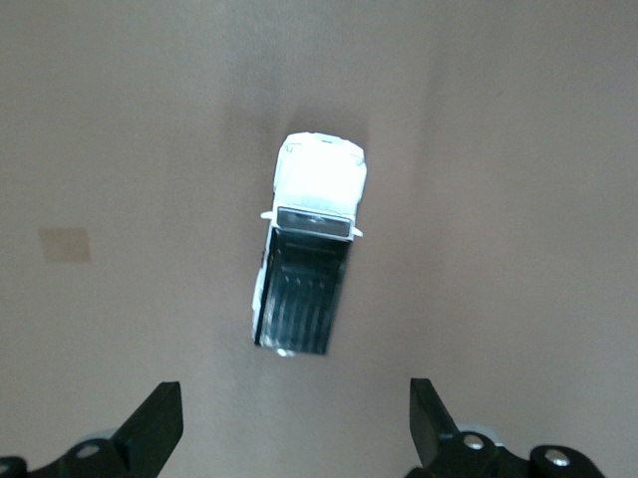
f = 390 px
Prompt: Which is nearer to the camera, would you say: the point at <556, 199> or the white jeep toy located at <307, 247>?
Response: the white jeep toy located at <307, 247>

Prompt: Find the distance between the point at <345, 419> and the camera. In mm, please.
Response: 296mm

Prompt: Estimate depth: the point at <349, 325>. In mm, please.
Response: 275mm

Prompt: Checking: how far is the point at <561, 393> from my camera right now? In mm, please.
Response: 303mm

Prompt: Checking: how far is the point at <576, 427> from my camera right now? In mm, please.
Response: 313mm

Prompt: Depth of the point at <213, 121> from the viewer? In mm, please.
Response: 234mm

Prompt: Tell me how far into the scene the point at <67, 392> sits, measured from the camera. In mm, please.
Response: 275mm

Prompt: Can you estimate how far the point at <213, 121> is from the white jeep toy located at <307, 247>? In mm, please.
Response: 99mm

